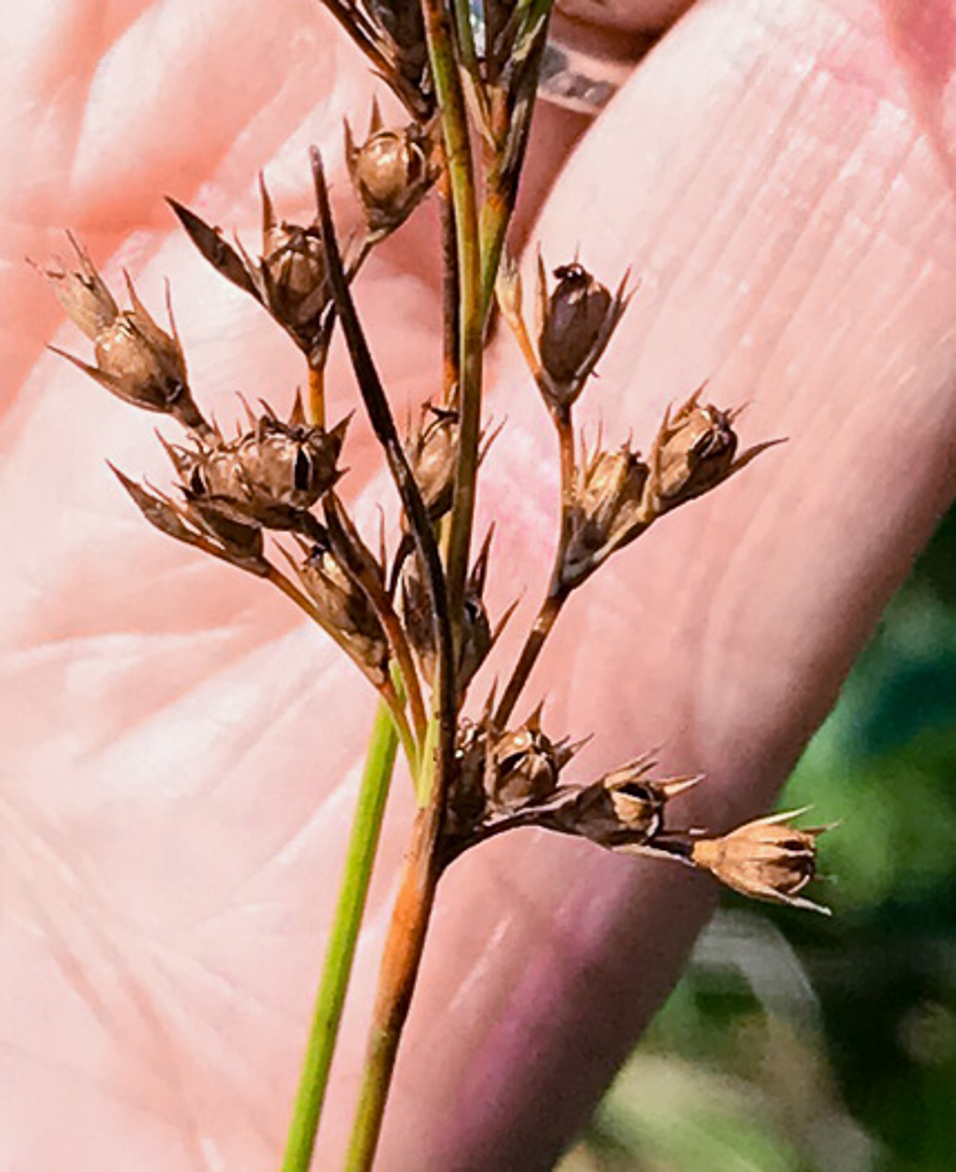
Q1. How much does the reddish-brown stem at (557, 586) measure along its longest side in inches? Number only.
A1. 0.6

